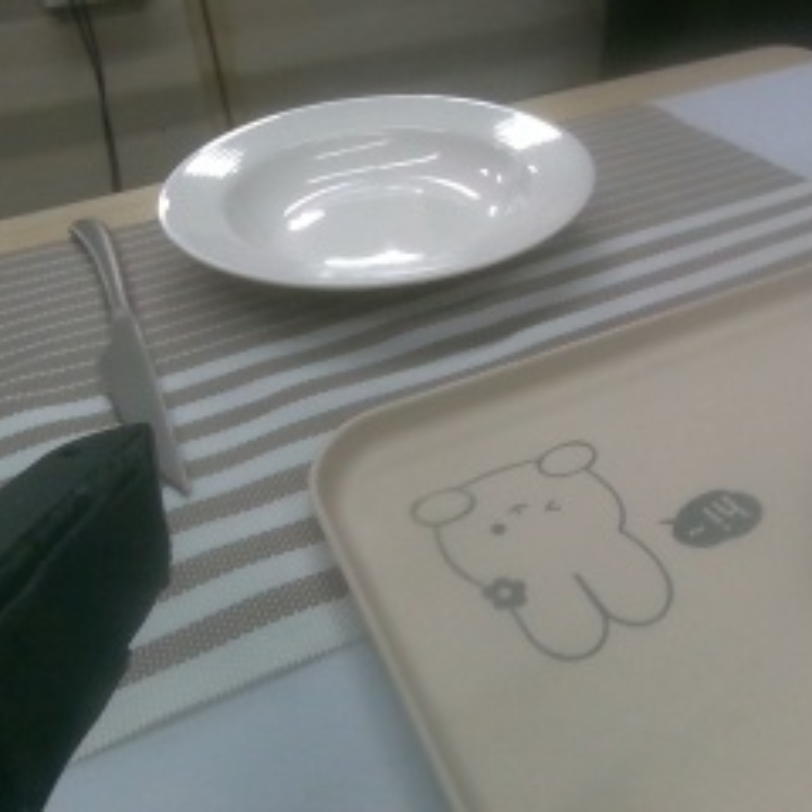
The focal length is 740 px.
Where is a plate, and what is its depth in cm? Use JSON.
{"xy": [380, 191], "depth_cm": 39.9}
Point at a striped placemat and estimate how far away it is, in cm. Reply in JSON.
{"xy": [275, 360], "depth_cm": 30.0}
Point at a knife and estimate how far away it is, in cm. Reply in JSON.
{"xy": [126, 367], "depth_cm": 29.7}
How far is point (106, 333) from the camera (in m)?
0.32
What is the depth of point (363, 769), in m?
0.18
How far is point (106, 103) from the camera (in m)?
1.27
